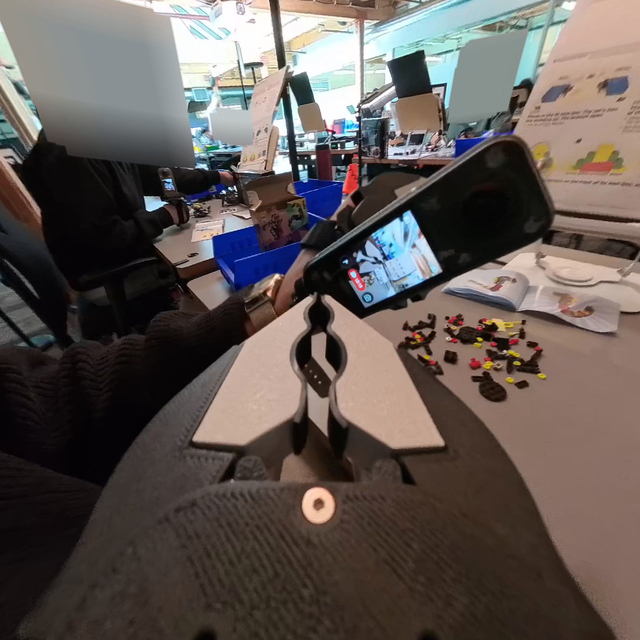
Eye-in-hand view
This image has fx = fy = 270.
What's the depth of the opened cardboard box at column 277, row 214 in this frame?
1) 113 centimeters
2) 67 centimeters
2
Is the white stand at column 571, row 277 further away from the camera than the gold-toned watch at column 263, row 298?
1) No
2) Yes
2
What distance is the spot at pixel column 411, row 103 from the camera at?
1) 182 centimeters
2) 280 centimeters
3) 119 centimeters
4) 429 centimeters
1
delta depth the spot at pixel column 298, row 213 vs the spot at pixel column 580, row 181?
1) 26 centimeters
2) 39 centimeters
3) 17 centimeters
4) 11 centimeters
1
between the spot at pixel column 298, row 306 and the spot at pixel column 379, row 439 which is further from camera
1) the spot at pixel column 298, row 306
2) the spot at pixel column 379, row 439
1
